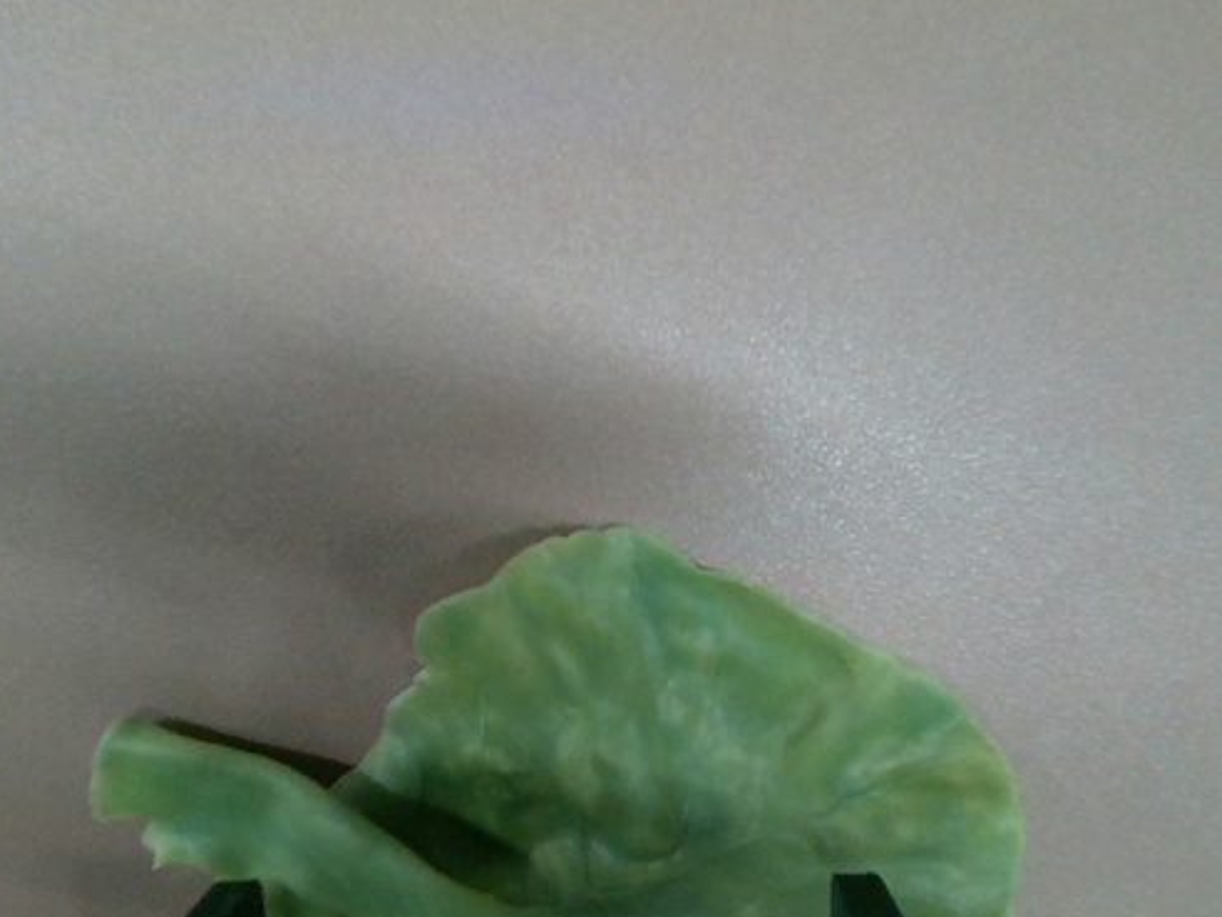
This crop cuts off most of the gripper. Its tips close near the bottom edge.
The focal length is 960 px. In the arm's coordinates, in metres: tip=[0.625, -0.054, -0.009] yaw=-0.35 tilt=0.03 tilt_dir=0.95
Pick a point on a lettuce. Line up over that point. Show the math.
Lettuce: at (550, 915)
Going straight down, the gripper lands at: (550, 890)
Gap right in the image ≈ 0.001 m
Gap up in the image ≈ 0.001 m
Image right, in the arm's axes = (cos(yaw), sin(yaw)) = (cos(-0.35), sin(-0.35)) = (0.939, -0.343)
Image up, in the arm's axes = (-sin(yaw), cos(yaw)) = (0.343, 0.939)
Move = gap right × image right + gap up × image up = 0.001 × (0.939, -0.343) + 0.001 × (0.343, 0.939) = (0.001, 0.001) m
Target = tip + move = (0.625, -0.054) + (0.001, 0.001) = (0.626, -0.053) m
Distance to move = √(0.001² + 0.001²) = 0.001 m
Lined up to begin with (within 0.02 m)? 0.001 < 0.02, so yes
